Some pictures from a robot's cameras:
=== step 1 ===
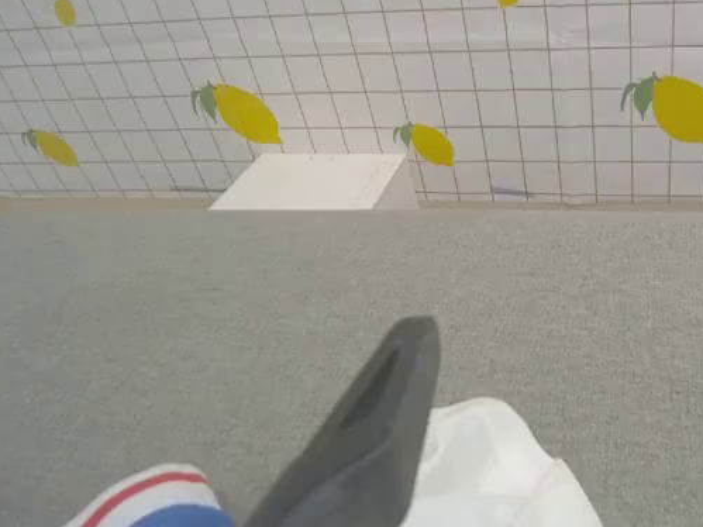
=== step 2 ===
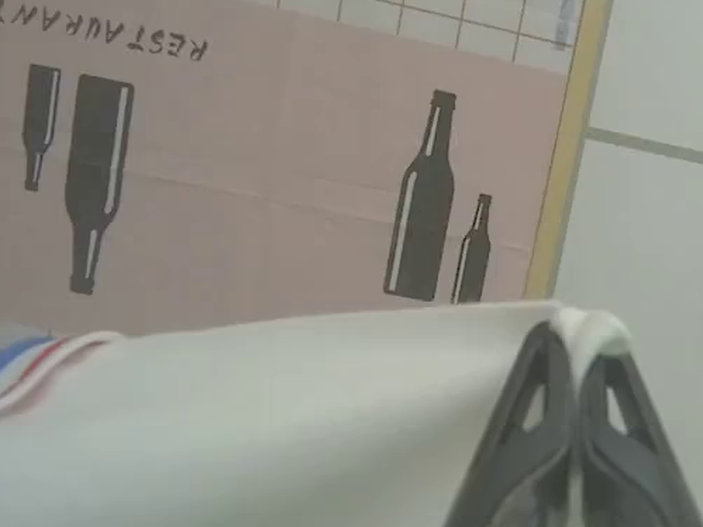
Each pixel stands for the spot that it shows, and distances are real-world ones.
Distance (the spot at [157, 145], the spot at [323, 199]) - 13 cm
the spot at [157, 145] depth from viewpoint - 61 cm
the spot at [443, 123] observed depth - 56 cm
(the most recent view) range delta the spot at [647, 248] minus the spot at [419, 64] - 15 cm
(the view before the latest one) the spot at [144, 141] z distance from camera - 107 cm
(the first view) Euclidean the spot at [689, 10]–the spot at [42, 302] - 63 cm
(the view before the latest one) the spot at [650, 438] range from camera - 23 cm
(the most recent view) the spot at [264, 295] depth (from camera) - 61 cm
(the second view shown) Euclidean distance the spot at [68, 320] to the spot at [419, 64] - 35 cm
